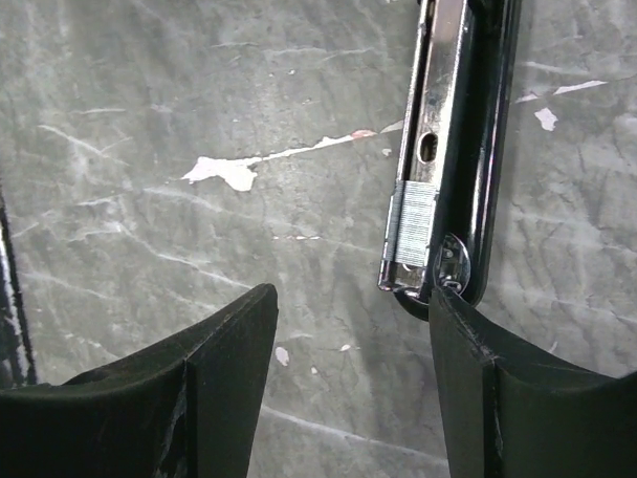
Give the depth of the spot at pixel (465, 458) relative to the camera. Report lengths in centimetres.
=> 9.2 centimetres
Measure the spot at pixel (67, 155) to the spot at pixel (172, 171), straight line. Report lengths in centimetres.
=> 5.8 centimetres
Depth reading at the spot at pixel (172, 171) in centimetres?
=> 21.1 centimetres
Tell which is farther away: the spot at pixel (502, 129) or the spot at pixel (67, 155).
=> the spot at pixel (67, 155)
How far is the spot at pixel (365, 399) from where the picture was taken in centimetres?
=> 18.8 centimetres
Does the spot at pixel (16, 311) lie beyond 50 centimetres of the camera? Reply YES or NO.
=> NO
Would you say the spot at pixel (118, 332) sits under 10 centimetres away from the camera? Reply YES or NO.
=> NO
